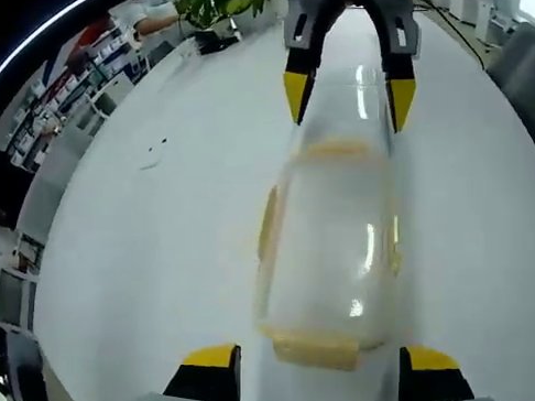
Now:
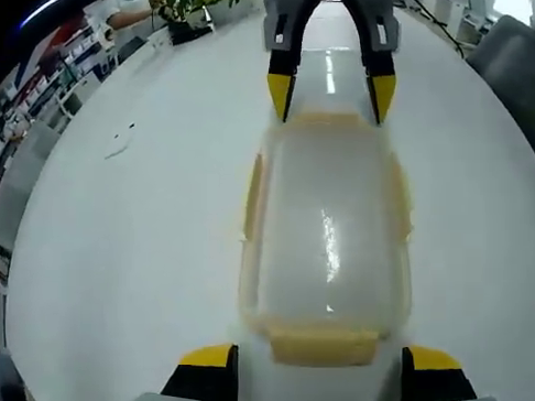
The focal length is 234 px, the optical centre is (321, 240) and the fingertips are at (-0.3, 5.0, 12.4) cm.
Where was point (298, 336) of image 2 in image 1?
[298, 342]
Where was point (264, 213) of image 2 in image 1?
[278, 236]
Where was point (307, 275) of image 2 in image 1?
[312, 290]
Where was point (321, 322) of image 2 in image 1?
[319, 332]
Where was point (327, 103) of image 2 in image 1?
[343, 130]
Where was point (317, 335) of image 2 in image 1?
[314, 342]
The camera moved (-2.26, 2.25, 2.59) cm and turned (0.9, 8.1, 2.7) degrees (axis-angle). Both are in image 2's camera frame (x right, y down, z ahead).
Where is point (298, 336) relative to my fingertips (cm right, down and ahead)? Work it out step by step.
Match in image 1: (298, 342)
Lens distortion: small
Corrected for the turn = (298, 342) rotated by (-0.9, -8.1, -2.7) degrees = (269, 351)
Parallax in x = 269 - 298 = -29 px
Pixels from centre = 269 - 321 = -52 px
Depth = (focal length × move right - pixels from centre × move ahead) / parallax = (234 × (-2.26) - (-52) × 2.59) / (-29) = (-528.84 - (-134.68)) / (-29) = -394.16 / (-29) = 13.6 cm
Right of the camera ≈ -1.4 cm
Down from the camera ≈ 6.0 cm
From the fingertips = (right, down, depth) - fingertips = (-1.4, 6.0, 13.6) - (-0.3, 5.0, 12.4) = (-1.1, 1.0, 1.2) cm
Between the fingers? maybe
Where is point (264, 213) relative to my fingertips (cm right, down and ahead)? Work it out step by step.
Match in image 1: (278, 236)
Lens distortion: small
Corrected for the turn = (278, 236) rotated by (-0.9, -8.1, -2.7) degrees = (243, 243)
Parallax in y = 243 - 213 = 30 px
Pixels from centre = 243 - 240 = 3 px
Depth = (focal length × move down - pixels from centre × move ahead) / parallax = (234 × 2.25 - 3 × 2.59) / 30 = (526.5 - 7.77) / 30 = 518.73 / 30 = 17.3 cm
Right of the camera = (x - centre x) × depth / focal length = (264 - 321) × 17.3 / 234 = -4.2 cm
Down from the camera = (y - centre y) × depth / focal length = (213 - 240) × 17.3 / 234 = -2.0 cm
From the fingertips = (right, down, depth) - fingertips = (-4.2, -2.0, 17.3) - (-0.3, 5.0, 12.4) = (-3.9, -7.0, 4.9) cm
Between the fingers? no
